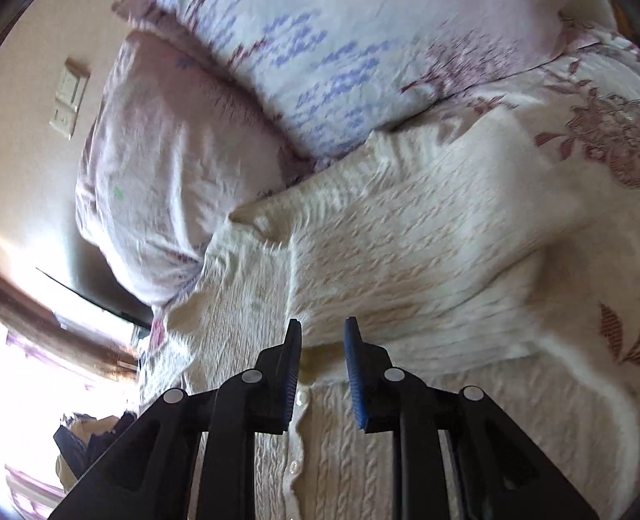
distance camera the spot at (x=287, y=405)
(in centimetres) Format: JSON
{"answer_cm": 7.1}
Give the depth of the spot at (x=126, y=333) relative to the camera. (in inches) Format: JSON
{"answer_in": 89.5}
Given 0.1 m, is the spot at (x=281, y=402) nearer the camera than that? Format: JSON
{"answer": true}
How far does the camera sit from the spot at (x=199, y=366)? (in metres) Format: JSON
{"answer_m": 0.288}
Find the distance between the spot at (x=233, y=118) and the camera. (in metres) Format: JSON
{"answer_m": 0.239}
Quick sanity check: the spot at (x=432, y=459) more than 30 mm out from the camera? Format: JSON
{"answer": true}
